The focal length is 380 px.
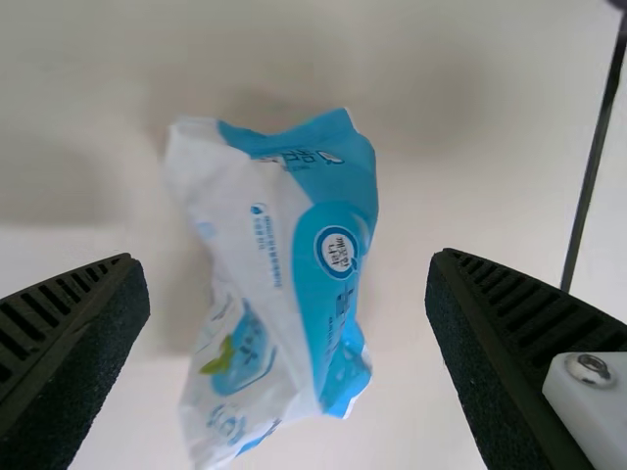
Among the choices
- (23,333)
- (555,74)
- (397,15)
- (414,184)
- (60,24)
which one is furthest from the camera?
(555,74)

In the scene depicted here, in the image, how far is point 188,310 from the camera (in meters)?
0.171

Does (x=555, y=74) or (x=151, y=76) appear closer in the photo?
(x=151, y=76)

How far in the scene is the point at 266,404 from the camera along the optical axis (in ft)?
0.392

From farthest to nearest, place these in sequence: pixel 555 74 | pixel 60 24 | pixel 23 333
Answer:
pixel 555 74 > pixel 60 24 > pixel 23 333

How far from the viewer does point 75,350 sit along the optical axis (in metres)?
0.078

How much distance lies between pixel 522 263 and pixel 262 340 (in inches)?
9.17

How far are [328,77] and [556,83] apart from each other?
0.589 ft

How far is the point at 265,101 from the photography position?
0.554 ft

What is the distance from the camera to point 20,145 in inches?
5.20

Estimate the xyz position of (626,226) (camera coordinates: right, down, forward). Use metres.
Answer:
(0.286, -0.002, 0.346)

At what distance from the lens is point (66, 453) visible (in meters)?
0.077

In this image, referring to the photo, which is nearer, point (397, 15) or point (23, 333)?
point (23, 333)

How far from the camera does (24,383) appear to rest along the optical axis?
68 mm

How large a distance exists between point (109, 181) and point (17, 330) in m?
0.081

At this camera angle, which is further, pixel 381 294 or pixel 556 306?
pixel 381 294

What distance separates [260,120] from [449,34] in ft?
0.397

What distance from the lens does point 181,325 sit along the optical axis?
0.171m

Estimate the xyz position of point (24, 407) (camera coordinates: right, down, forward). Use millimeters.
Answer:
(-49, 30, 64)

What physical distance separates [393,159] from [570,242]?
19.5 centimetres

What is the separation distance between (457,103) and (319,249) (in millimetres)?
154

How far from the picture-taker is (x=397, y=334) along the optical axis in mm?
233

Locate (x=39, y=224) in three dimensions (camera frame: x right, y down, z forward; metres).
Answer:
(-0.101, -0.002, 0.139)
